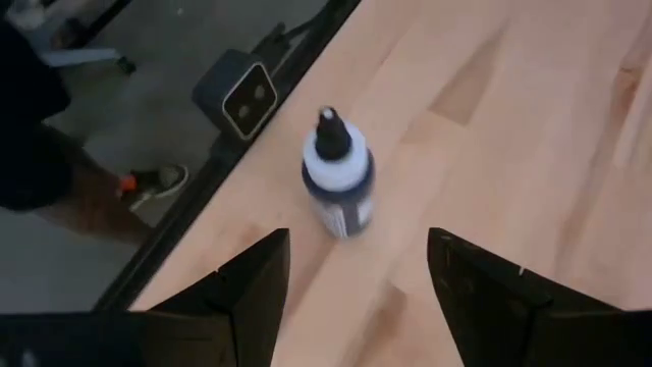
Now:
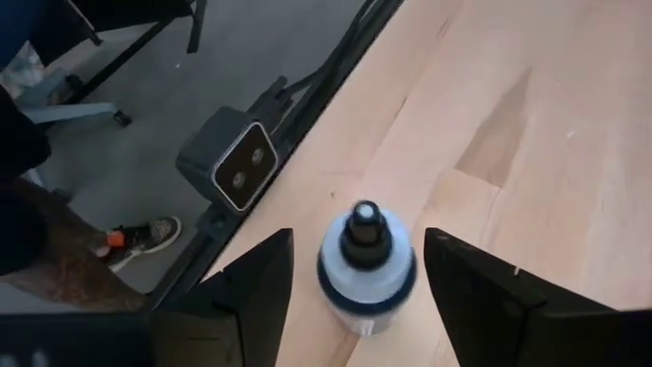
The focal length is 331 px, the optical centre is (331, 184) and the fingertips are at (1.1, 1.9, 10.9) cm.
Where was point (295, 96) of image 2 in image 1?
[294, 41]
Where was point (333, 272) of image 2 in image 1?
[310, 164]
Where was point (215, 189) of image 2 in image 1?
[224, 118]
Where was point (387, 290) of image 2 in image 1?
[351, 179]
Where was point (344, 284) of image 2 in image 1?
[319, 174]
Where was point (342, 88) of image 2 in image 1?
[336, 35]
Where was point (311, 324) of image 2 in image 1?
[299, 229]
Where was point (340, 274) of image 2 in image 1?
[315, 166]
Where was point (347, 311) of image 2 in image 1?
[321, 197]
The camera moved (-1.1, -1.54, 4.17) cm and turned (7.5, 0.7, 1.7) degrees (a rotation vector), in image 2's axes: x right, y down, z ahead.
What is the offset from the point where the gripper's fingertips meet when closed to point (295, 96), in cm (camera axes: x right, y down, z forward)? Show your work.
In image 1: (294, 41)
Lens distortion: small
Corrected for the turn = (294, 41) rotated by (-7.5, -0.7, -1.7) degrees = (288, 91)
Parallax in x = 288 - 295 = -7 px, too small to triangulate
Depth by eye: about 25.0 cm
Right of the camera = (x - centre x) * depth / focal length = (295 - 331) * 25.0 / 331 = -2.7 cm
Down from the camera = (y - centre y) * depth / focal length = (96 - 184) * 25.0 / 331 = -6.6 cm
Offset = (right, down, depth) - fingertips = (-2.7, -6.6, 25.0) - (1.1, 1.9, 10.9) = (-3.8, -8.5, 14.1) cm
Between the fingers? no
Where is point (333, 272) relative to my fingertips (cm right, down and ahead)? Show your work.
In image 1: (310, 164)
Lens distortion: small
Corrected for the turn = (310, 164) rotated by (-7.5, -0.7, -1.7) degrees = (306, 208)
Parallax in y = 208 - 272 = -64 px
Pixels from centre = 208 - 184 = 24 px
Depth = (focal length * move down - pixels from centre * move ahead) / parallax = (331 * (-1.54) - 24 * 4.17) / (-64) = (-509.74 - 100.08) / (-64) = -609.82 / (-64) = 9.5 cm
Right of the camera = (x - centre x) * depth / focal length = (333 - 331) * 9.5 / 331 = 0.1 cm
Down from the camera = (y - centre y) * depth / focal length = (272 - 184) * 9.5 / 331 = 2.5 cm
Offset = (right, down, depth) - fingertips = (0.1, 2.5, 9.5) - (1.1, 1.9, 10.9) = (-1.0, 0.6, -1.4) cm
Between the fingers? yes
